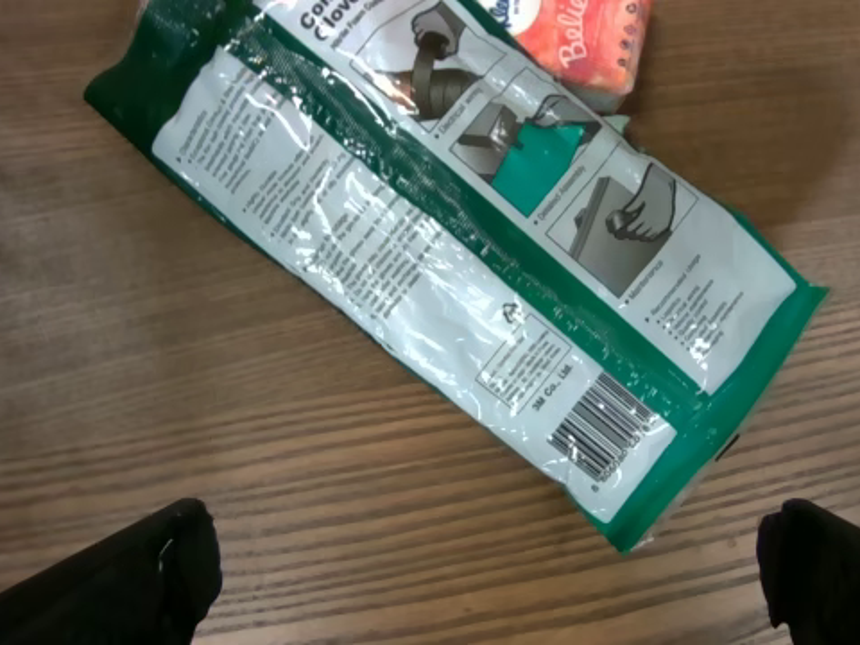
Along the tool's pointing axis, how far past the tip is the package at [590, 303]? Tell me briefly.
Around 5.3 inches forward.
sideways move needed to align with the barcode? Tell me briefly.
Roughly 1.7 inches to the right for the barcode.
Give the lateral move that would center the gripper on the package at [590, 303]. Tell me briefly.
1.4 inches to the right, approximately.
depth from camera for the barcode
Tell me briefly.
I'd estimate 9.1 inches.
